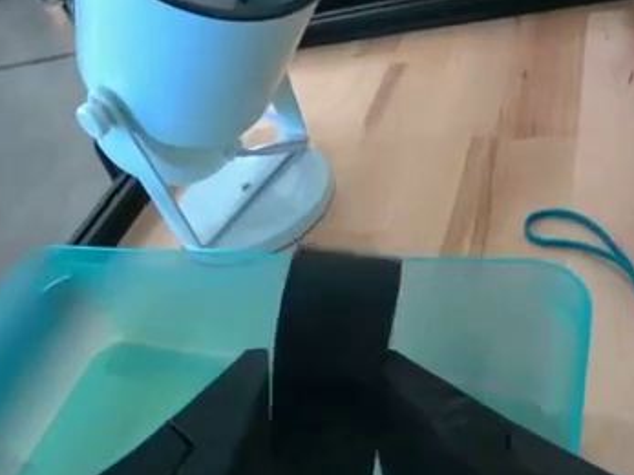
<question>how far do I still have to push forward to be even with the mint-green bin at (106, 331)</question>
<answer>0.197 m</answer>
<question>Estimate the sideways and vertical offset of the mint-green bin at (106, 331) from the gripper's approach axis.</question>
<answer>left: 0.099 m / down: 0.086 m</answer>
